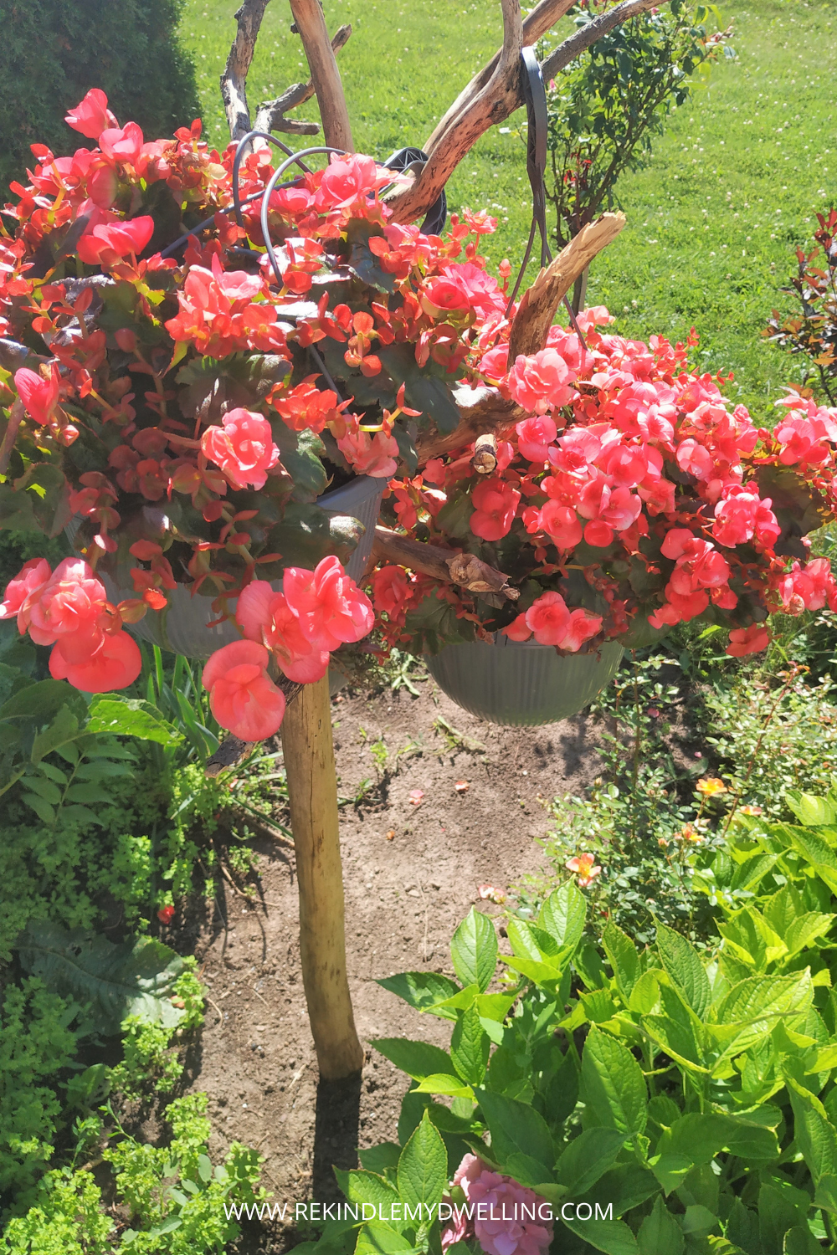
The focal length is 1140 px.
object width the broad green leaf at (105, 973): 0.16 m
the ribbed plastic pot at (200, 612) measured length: 0.28 m
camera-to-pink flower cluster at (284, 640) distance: 0.92 m
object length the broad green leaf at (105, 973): 0.33 m
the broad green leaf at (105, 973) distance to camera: 2.10 m
